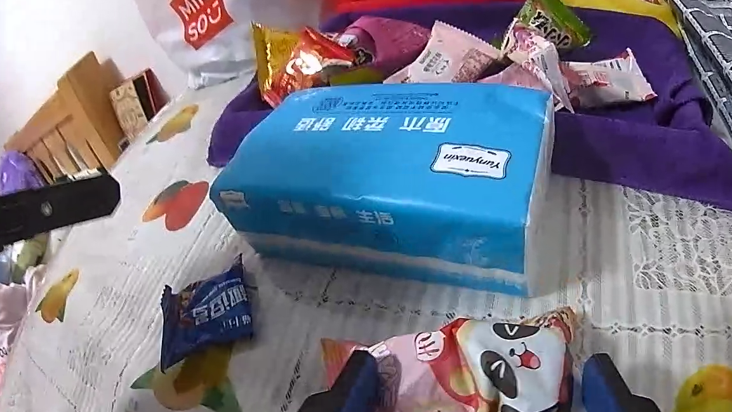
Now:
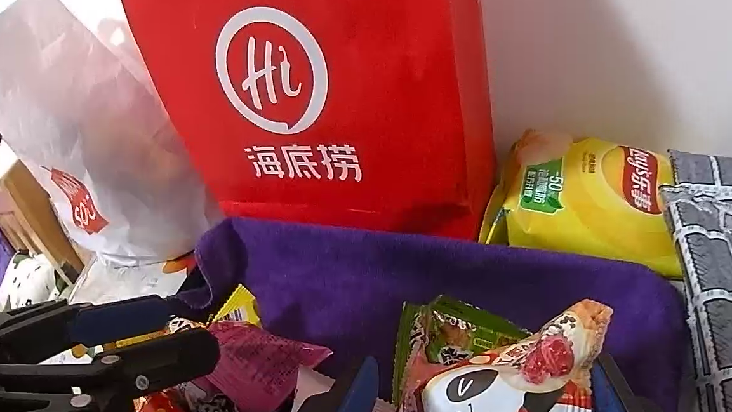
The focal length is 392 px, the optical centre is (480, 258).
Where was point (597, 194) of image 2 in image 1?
out of view
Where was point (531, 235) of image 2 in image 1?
[576, 5]
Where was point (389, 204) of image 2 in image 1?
out of view
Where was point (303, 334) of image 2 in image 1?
hidden
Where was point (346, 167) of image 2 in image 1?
out of view
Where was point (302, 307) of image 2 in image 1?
hidden
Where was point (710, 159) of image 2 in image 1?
out of view
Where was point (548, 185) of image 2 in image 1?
out of view
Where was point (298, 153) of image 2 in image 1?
out of view
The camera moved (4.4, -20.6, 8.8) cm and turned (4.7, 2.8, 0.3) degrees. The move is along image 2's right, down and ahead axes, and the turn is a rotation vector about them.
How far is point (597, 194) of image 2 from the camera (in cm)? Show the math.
Same point in image 1: out of view, so can't triangulate
Depth ≈ 25.5 cm
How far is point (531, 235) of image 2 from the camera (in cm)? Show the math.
Same point in image 1: (576, 5)
Lens distortion: too large to triangulate
Depth ≈ 25.0 cm
